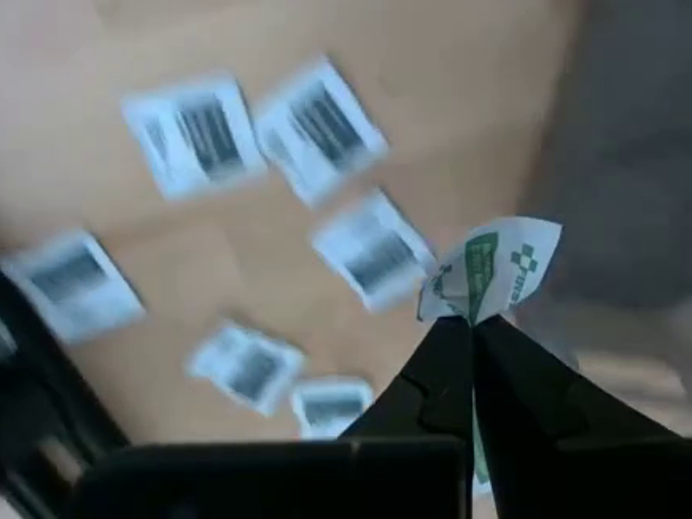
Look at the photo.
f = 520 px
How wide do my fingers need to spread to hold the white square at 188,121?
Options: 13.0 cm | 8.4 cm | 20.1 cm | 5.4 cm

5.4 cm

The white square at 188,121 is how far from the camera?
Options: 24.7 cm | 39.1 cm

24.7 cm

